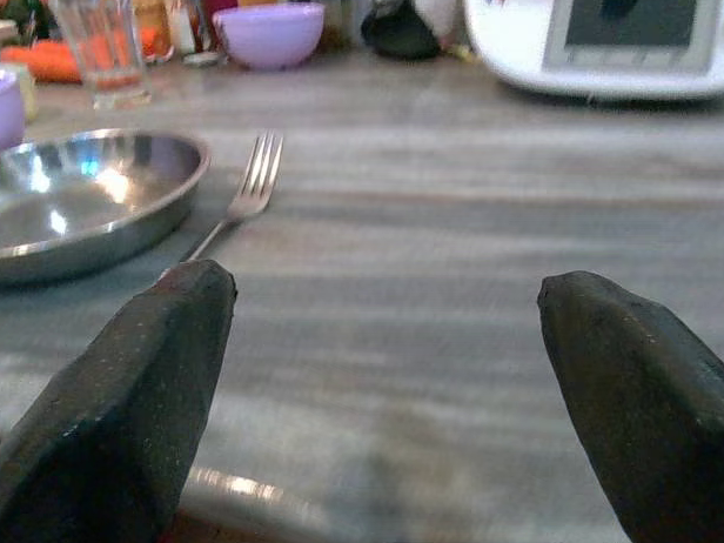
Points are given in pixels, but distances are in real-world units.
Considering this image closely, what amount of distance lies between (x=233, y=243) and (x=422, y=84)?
0.328m

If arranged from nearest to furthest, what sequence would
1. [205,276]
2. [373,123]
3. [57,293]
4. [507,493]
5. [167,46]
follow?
[205,276], [507,493], [57,293], [373,123], [167,46]

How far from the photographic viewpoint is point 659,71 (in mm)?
354

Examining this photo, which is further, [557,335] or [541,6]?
[541,6]

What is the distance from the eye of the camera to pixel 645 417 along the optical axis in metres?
0.069

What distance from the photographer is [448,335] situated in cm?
17.7

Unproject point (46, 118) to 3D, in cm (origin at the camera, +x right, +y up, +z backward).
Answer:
(-32.8, 16.0, -48.7)

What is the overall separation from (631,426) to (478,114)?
354 millimetres

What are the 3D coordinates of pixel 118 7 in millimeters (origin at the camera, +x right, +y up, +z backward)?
(-231, 250, -442)

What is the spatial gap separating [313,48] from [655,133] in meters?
0.426

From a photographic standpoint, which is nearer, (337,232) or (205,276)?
(205,276)

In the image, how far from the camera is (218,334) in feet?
0.301

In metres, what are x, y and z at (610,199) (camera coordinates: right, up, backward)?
(0.132, 0.039, -0.253)

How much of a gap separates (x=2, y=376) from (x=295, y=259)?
0.121 metres

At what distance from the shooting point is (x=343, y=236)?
24.0 centimetres

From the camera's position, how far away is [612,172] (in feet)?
0.920

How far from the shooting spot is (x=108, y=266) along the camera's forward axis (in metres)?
0.223

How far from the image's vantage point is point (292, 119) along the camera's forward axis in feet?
1.355

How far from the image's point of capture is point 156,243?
0.792 ft

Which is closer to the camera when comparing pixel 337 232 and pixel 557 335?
pixel 557 335

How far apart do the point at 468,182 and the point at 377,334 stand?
13.8 cm

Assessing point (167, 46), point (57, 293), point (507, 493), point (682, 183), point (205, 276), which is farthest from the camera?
point (167, 46)

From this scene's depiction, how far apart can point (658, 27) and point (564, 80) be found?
0.071 meters
